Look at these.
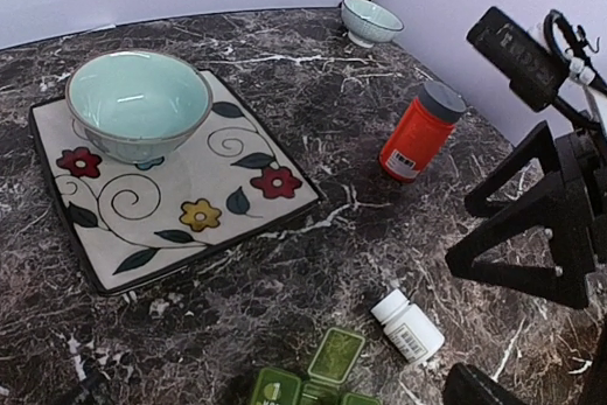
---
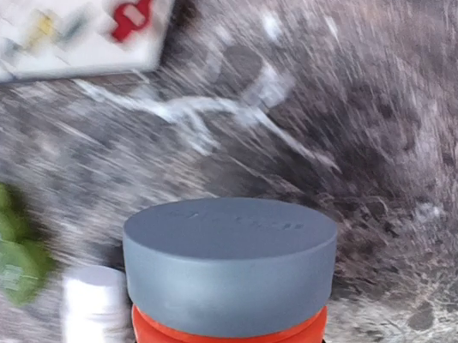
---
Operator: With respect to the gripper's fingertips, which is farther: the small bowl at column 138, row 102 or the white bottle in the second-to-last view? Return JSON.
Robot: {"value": "small bowl"}
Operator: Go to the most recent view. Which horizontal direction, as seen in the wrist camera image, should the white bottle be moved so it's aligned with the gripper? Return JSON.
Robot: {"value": "right"}
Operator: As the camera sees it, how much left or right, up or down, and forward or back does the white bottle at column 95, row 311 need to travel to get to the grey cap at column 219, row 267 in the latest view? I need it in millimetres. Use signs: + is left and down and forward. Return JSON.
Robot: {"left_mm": -63, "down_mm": -48, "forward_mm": -74}
